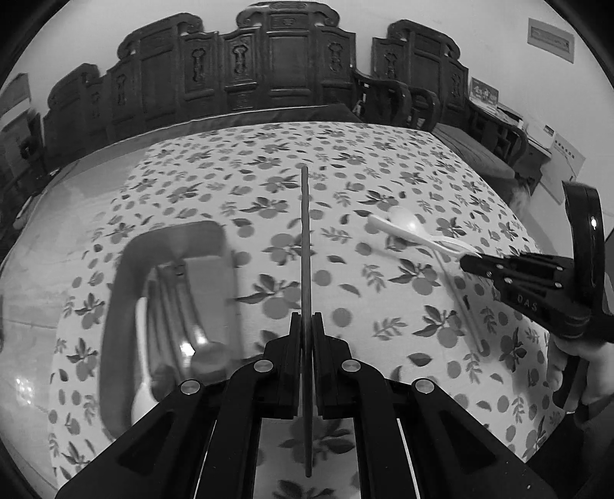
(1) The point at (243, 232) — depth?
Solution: About 0.290 m.
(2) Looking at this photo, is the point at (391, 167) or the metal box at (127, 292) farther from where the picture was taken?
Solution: The point at (391, 167).
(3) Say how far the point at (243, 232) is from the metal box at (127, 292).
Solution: About 0.161 m.
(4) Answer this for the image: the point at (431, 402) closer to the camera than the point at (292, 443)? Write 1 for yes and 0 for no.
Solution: 1
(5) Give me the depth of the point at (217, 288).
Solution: About 0.234 m.
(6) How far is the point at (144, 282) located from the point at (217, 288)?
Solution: About 0.098 m.
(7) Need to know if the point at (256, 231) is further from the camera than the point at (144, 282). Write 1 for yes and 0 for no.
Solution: 1
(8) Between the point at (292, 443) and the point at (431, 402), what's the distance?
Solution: About 0.151 m.
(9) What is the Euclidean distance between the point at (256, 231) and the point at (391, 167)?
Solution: About 0.300 m.
